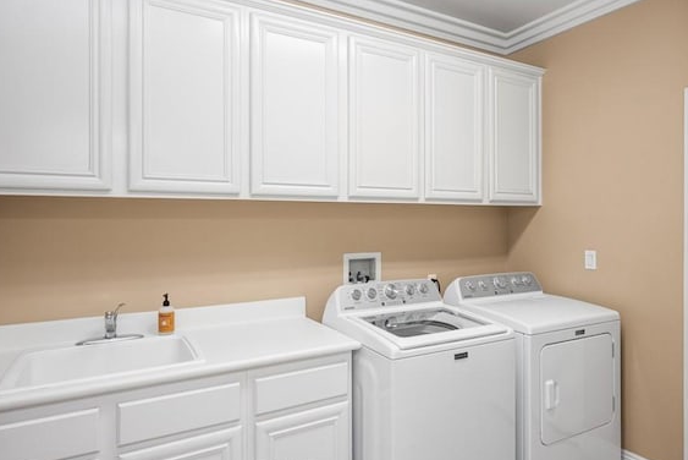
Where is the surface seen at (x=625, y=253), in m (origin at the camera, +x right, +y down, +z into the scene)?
(1.58, 0.13, 2.46)

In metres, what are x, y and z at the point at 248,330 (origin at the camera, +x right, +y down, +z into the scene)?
(-0.45, 0.48, 2.15)

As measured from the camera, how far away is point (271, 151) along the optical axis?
2032 mm

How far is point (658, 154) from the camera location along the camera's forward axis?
7.53ft

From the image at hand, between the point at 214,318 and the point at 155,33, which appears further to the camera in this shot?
the point at 214,318

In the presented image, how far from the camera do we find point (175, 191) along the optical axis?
1.86 metres

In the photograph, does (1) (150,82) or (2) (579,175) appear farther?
(2) (579,175)

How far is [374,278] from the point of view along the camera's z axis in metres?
2.71

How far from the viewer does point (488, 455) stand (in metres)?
2.06

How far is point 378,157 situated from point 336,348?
99 centimetres

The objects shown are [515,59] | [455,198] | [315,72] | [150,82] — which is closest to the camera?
[150,82]

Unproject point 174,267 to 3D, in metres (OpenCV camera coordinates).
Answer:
(-0.82, 0.18, 2.17)

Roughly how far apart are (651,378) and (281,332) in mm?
1984

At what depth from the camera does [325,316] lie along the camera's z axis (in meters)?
2.39

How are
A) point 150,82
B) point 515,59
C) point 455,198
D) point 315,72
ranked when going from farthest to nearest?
point 515,59 → point 455,198 → point 315,72 → point 150,82

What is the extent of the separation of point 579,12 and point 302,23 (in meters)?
1.73

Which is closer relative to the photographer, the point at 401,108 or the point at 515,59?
the point at 401,108

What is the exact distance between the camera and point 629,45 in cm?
241

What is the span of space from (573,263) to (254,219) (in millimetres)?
1970

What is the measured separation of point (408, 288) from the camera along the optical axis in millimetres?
2536

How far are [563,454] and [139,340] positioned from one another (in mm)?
2125

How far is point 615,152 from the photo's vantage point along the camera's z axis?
250 centimetres

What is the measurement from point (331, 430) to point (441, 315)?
34.3 inches
